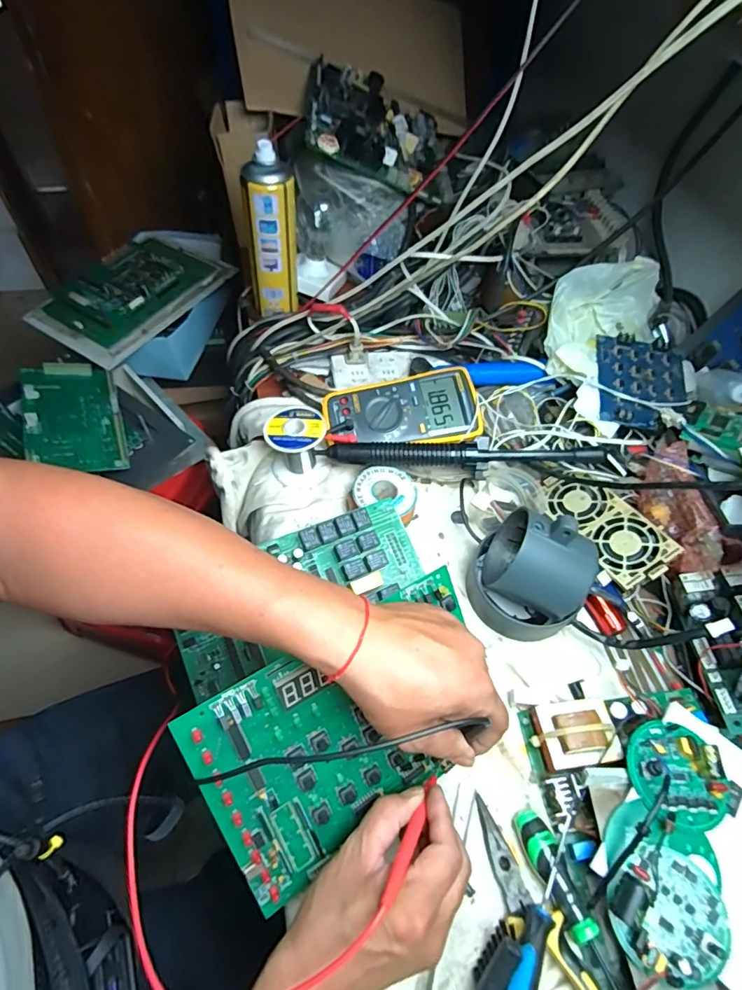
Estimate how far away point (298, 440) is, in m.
0.511
